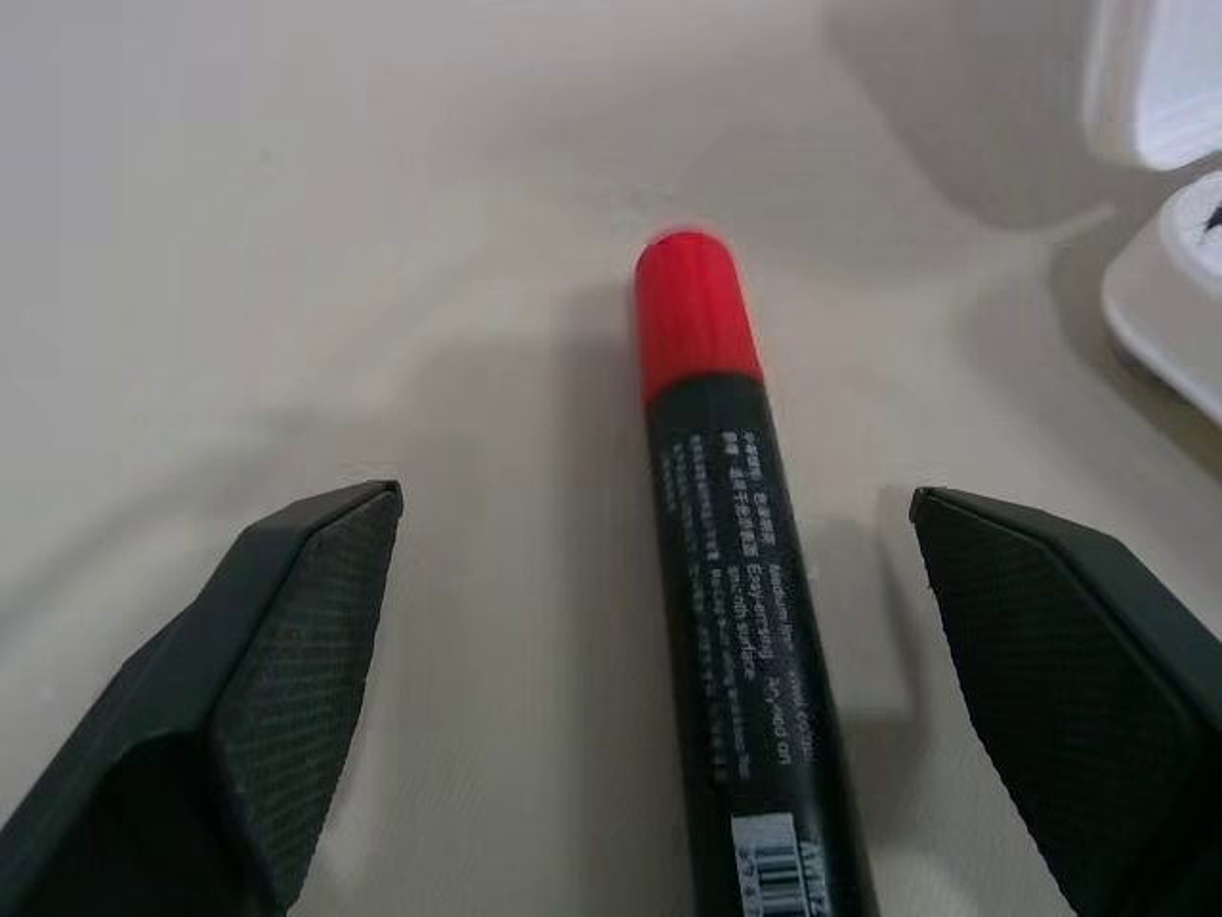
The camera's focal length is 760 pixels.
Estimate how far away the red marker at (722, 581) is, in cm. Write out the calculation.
Physical size ≈ 1.8 cm
Edges: (663, 590), (805, 569)
Size in pixels = √((805 - 663)² + (590 - 569)²) = 144 px
Distance from the camera = focal length · physical size / size in pixels = 760 · 1.8 / 144 = 9.5 cm
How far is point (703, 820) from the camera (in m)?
0.082
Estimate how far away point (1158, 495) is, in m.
0.112
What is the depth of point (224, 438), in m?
0.124
